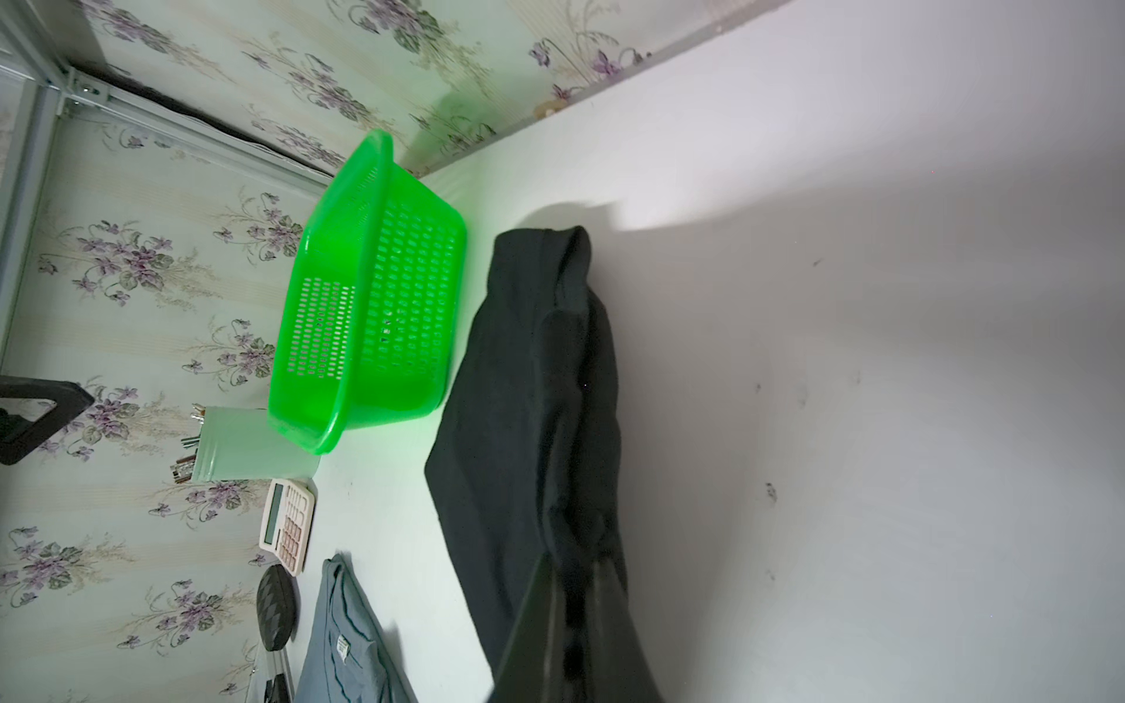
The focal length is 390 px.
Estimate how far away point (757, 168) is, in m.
0.187
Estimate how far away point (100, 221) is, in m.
0.589
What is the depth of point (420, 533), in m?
0.364
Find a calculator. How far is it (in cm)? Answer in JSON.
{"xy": [286, 516], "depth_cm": 67.0}
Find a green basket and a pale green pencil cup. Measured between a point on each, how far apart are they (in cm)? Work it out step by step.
Green basket: at (365, 343), depth ≈ 30.5 cm
Pale green pencil cup: at (244, 450), depth ≈ 59.8 cm
Gap across the image ≈ 36.6 cm
Depth gap = 59.8 - 30.5 = 29.3 cm
Straight-line distance = √(gap across the image² + depth gap²) = √(36.6² + 29.3²) = 46.9 cm
